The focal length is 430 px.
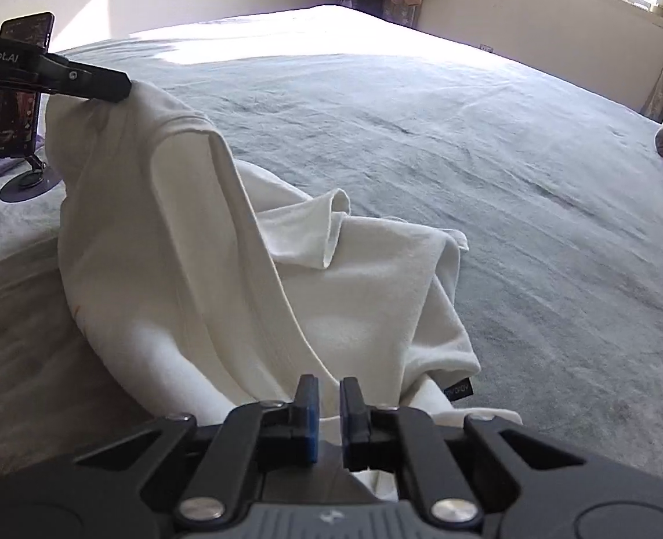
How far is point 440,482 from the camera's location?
6.1 centimetres

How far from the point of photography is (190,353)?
16.5 cm

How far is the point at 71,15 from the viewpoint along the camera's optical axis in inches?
51.79

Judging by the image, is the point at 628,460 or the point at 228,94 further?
the point at 228,94

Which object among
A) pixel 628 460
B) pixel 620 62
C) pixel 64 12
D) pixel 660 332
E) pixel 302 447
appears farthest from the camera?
pixel 620 62

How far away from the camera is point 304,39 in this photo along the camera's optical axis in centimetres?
111.6

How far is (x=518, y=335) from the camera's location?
29.8 centimetres

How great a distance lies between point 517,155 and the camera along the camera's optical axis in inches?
23.11

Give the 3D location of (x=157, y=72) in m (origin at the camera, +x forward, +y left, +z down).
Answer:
(0.749, 0.345, -0.395)

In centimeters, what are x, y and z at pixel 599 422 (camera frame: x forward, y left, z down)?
(23.9, -18.3, 10.3)

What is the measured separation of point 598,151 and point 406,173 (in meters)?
0.482

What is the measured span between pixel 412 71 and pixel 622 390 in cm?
86.4

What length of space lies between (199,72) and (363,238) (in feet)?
2.282

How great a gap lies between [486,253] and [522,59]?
7.858 feet

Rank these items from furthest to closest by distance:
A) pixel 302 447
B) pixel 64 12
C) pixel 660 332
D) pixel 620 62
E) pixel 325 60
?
pixel 620 62 → pixel 64 12 → pixel 325 60 → pixel 660 332 → pixel 302 447

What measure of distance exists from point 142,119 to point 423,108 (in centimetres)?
60.2

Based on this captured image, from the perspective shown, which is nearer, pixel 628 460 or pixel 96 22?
pixel 628 460

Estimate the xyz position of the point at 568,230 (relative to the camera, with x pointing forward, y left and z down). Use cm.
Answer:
(43.2, -26.5, -4.5)

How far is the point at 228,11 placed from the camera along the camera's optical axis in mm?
1965

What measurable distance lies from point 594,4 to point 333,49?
1866 millimetres

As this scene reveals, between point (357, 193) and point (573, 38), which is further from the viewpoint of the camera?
point (573, 38)

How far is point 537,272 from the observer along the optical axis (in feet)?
1.202

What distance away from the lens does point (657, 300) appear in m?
0.354
